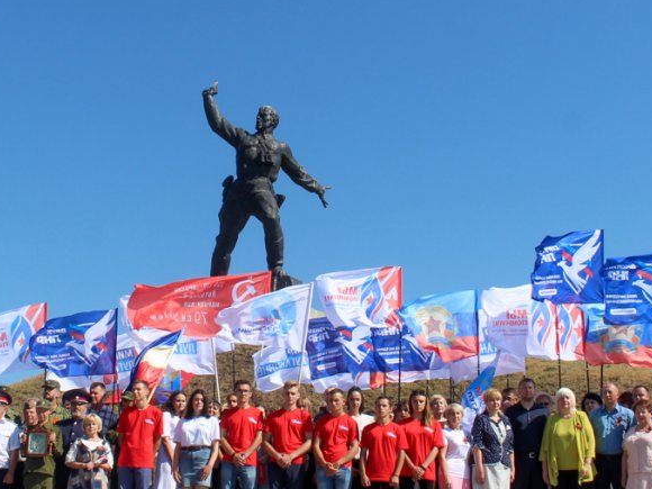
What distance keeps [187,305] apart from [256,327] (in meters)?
1.71

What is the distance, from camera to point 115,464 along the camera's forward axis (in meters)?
12.2

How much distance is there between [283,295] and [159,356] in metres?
2.87

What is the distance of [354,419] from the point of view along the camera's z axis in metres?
11.7

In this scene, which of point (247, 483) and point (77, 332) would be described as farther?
point (77, 332)

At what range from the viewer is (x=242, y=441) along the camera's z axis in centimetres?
1162

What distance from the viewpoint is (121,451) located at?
11.6 metres

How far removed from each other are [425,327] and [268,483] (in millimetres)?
7472

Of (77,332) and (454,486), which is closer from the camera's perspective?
(454,486)

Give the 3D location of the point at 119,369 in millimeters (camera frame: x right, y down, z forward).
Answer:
(-3383, 2049, 18725)

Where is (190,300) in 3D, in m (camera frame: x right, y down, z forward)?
(-2.20, 0.91, 18.59)

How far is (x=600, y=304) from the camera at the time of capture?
18.9 meters

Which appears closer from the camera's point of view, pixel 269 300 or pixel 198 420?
pixel 198 420

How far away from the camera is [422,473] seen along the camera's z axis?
11561mm

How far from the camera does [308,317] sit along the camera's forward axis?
1698cm

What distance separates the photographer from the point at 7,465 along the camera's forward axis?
1181cm

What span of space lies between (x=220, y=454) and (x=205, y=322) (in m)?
6.82

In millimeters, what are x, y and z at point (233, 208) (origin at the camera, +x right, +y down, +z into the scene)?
(-2146, -828, 26516)

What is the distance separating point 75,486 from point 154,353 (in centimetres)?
359

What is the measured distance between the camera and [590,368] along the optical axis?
109ft

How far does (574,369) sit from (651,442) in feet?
65.9
